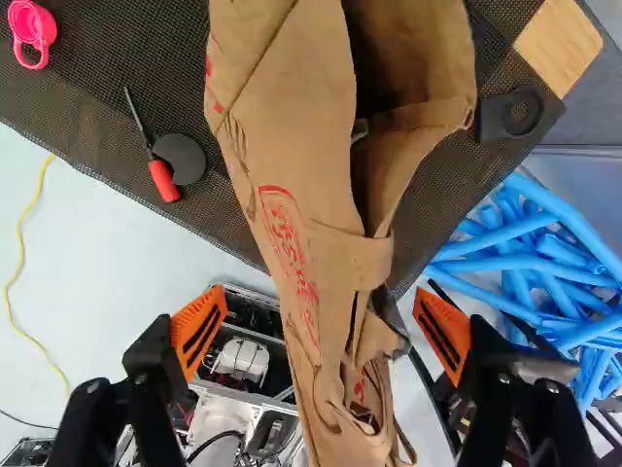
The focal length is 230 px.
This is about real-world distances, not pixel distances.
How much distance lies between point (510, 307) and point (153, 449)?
1.35 metres

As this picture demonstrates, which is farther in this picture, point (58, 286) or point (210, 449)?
point (58, 286)

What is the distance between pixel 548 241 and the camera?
94.5cm

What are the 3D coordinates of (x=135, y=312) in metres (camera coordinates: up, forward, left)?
(-0.377, 1.231, 0.997)

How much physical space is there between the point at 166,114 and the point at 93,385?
371mm

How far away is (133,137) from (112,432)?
39.9 cm

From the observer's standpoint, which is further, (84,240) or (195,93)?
(84,240)

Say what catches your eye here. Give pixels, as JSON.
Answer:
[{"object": "brown paper bag", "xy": [282, 185]}]

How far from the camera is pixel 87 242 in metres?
1.08

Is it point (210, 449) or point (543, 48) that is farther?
point (210, 449)

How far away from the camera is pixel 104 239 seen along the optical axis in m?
1.08

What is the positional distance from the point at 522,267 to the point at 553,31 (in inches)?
35.85

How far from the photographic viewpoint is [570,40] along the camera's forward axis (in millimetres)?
314

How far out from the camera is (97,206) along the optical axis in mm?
1023

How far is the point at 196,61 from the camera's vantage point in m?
0.32

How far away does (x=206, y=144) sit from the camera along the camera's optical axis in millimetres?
355

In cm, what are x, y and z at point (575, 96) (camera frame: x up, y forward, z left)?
(31.6, 48.0, -55.3)

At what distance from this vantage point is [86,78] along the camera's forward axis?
0.32m
